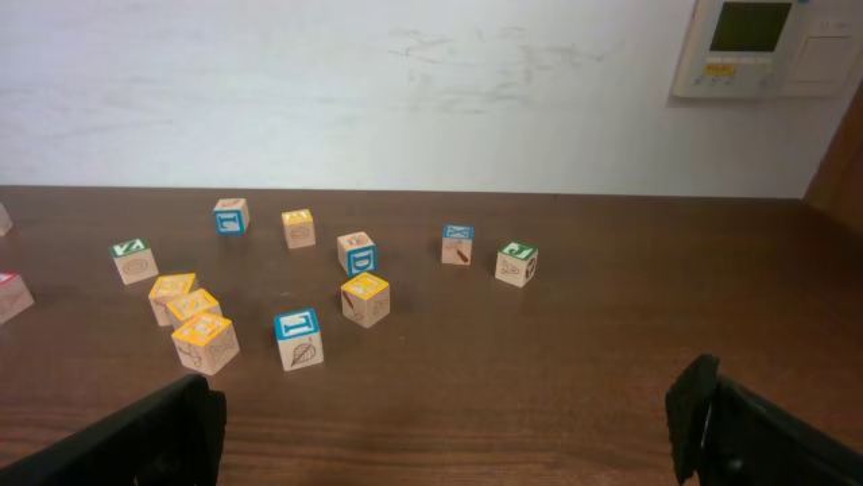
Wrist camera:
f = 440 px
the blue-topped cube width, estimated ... 0.030 m
